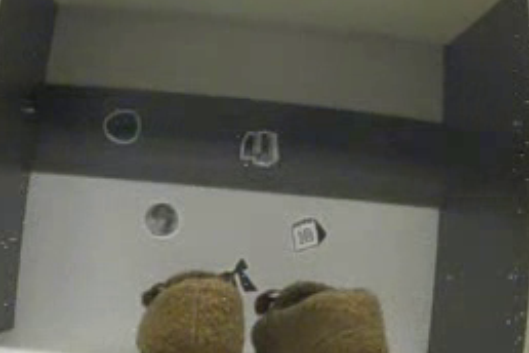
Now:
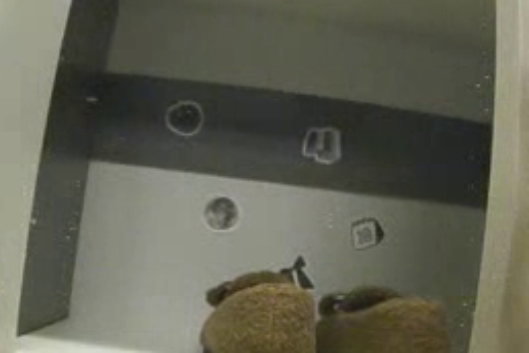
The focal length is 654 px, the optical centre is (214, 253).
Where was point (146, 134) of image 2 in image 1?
[85, 143]
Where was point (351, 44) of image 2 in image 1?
[285, 46]
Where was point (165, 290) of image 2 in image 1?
[106, 296]
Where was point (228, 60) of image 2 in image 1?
[163, 66]
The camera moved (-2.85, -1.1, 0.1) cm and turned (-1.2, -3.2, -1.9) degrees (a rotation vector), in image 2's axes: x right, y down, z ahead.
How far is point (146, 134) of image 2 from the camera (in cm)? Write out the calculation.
In image 1: (85, 143)
Lens distortion: too large to triangulate
Depth by eye ≈ 81.9 cm
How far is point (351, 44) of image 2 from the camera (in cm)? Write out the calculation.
In image 1: (285, 46)
Lens distortion: too large to triangulate
Depth by eye ≈ 79.1 cm
